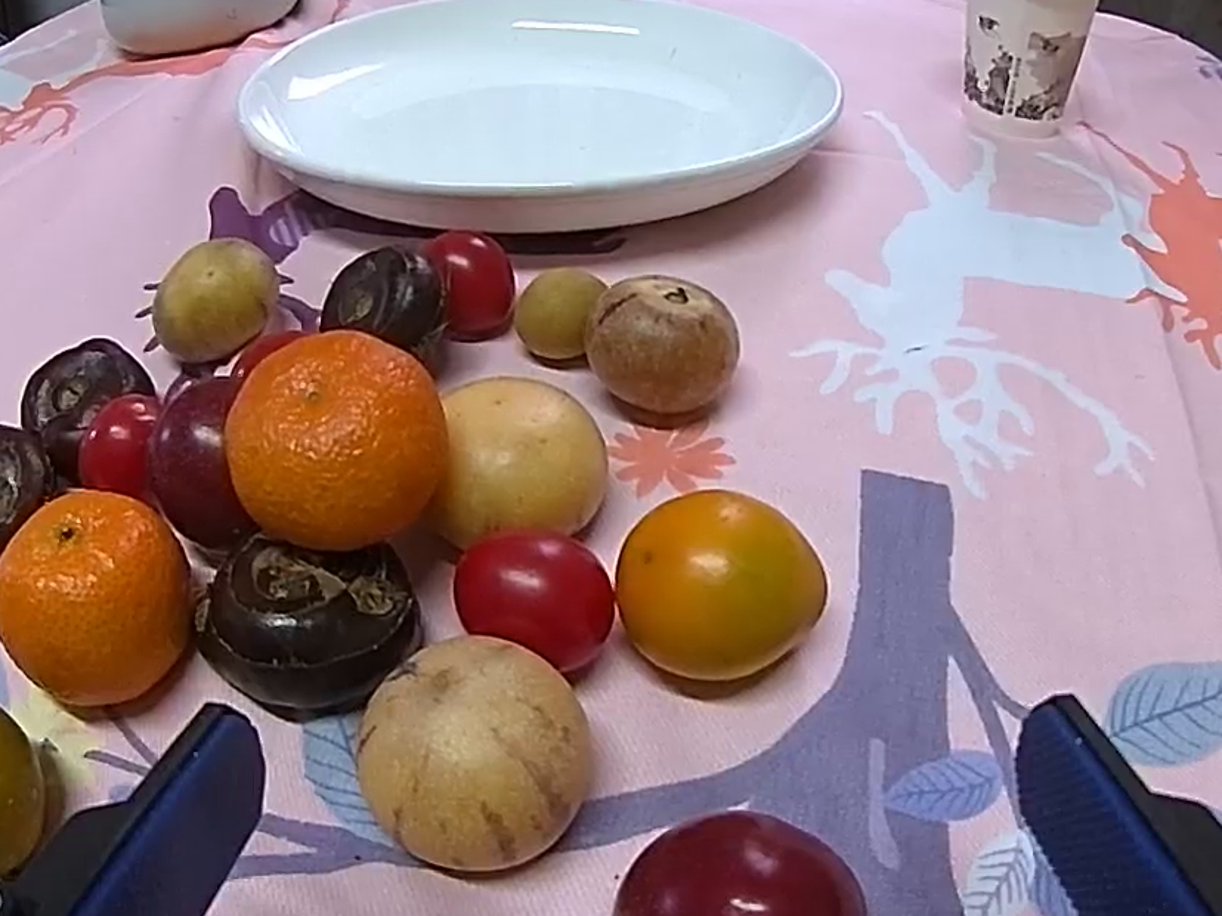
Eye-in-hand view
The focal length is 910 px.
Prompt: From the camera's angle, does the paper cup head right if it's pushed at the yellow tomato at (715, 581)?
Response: no

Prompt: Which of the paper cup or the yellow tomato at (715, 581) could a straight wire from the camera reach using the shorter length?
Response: the yellow tomato

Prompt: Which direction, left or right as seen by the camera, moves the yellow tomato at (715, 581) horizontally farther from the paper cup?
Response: left

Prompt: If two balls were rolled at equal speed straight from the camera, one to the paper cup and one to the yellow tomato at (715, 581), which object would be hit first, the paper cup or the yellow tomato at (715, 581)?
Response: the yellow tomato

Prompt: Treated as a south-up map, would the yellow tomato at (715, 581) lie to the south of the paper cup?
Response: no

